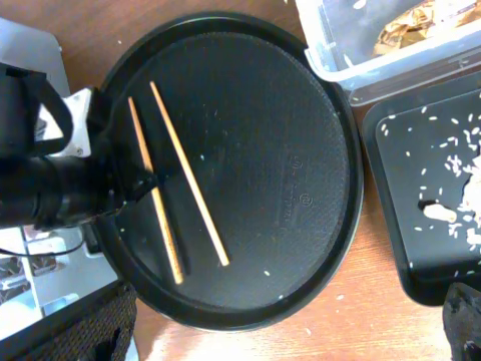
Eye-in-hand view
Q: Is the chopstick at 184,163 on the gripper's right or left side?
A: left
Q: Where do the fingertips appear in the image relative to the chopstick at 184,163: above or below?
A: below
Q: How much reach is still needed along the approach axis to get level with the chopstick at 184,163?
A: around 295 mm
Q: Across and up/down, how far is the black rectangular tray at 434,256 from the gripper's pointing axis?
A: right 142 mm / down 129 mm
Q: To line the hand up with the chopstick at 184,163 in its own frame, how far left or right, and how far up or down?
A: left 127 mm / down 76 mm
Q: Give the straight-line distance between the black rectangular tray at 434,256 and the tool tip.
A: around 268 mm
